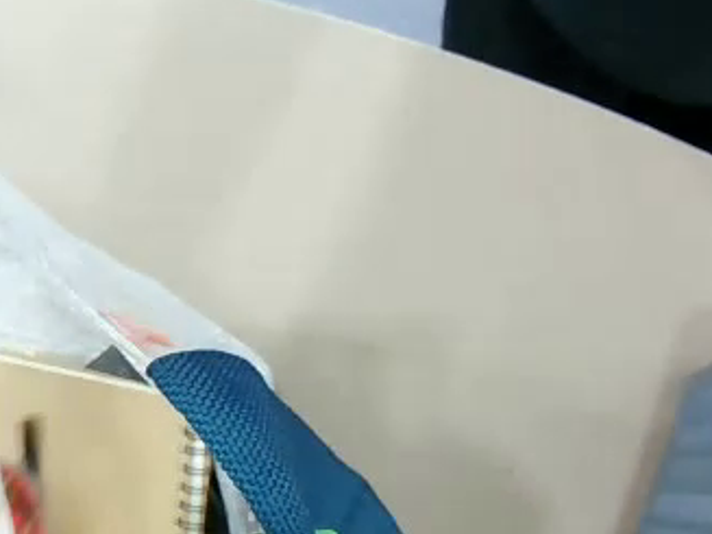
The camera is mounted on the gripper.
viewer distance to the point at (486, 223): 37.3 centimeters
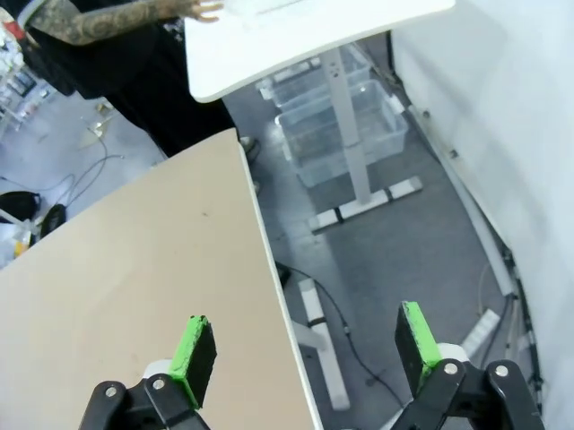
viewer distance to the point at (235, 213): 42.1 centimeters
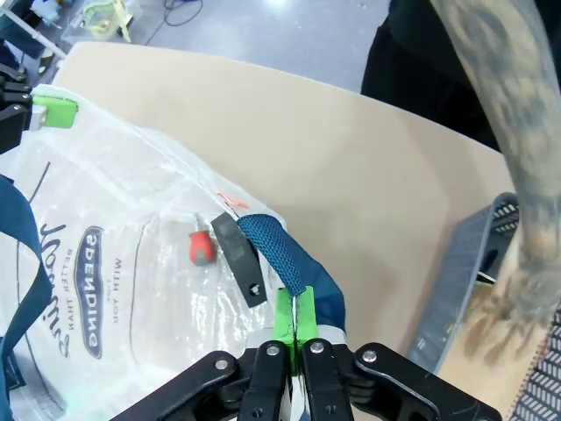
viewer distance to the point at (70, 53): 52.6 centimeters
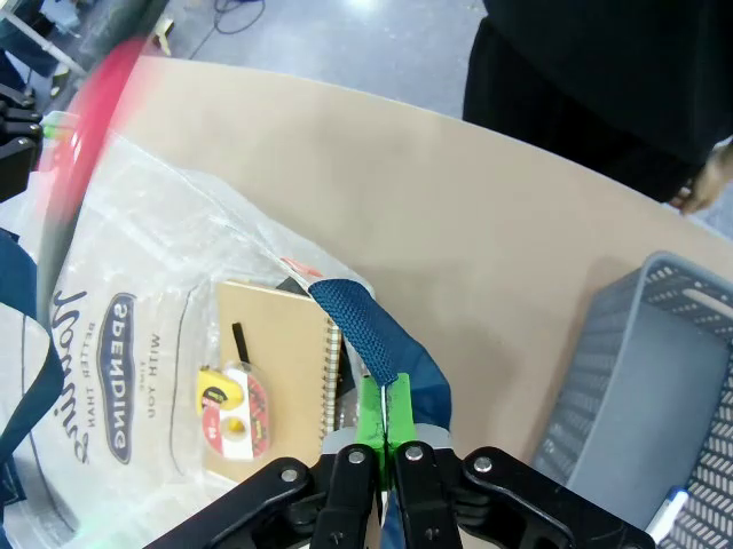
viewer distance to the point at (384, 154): 39.5 centimeters
